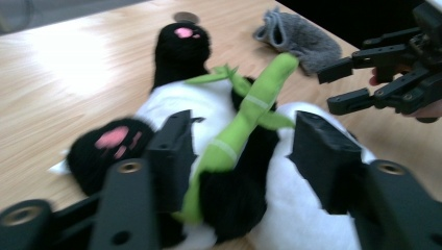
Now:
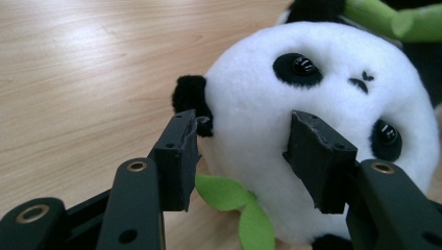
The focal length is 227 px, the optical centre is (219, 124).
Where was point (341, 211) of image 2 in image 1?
on the gripper
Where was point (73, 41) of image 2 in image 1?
[36, 110]
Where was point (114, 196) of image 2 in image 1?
on the gripper
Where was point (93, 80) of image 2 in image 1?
[56, 147]
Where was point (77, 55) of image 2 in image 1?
[41, 125]
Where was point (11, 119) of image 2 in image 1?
out of view
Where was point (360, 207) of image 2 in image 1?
on the gripper
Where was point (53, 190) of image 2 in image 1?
out of view
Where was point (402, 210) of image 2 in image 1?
on the gripper
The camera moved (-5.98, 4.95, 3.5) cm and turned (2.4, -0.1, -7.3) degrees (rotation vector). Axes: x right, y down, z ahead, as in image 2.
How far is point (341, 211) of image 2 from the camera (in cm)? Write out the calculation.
In image 1: it moves with the camera, so can't triangulate
Estimated depth ≈ 7.7 cm
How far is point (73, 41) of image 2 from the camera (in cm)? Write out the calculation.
In image 1: (36, 110)
Lens distortion: small
Corrected for the turn = (36, 110) rotated by (-2.4, 0.1, 7.3) degrees = (40, 97)
Disparity in y = 97 - 41 = 56 px
Pixels from centre = 97 - 124 = -27 px
Depth = (focal length × move down - pixels from centre × move ahead) / disparity = (227 × 4.95 - (-27) × 3.5) / 56 = (1123.65 - (-94.5)) / 56 = 1218.15 / 56 = 21.8 cm
